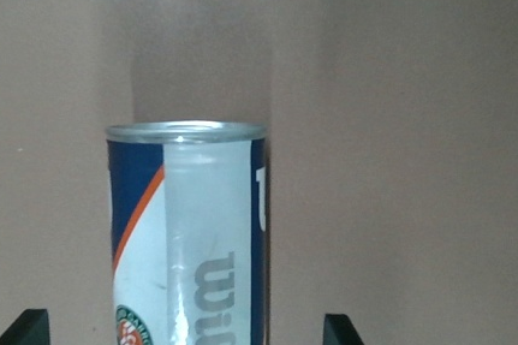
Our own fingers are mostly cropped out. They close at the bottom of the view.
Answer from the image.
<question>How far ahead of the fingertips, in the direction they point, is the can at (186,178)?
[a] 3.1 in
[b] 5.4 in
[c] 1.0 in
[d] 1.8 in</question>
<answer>[c]</answer>
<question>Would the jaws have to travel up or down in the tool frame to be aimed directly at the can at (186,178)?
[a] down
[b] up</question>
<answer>[b]</answer>
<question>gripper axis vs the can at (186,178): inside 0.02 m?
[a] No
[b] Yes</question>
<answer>[a]</answer>
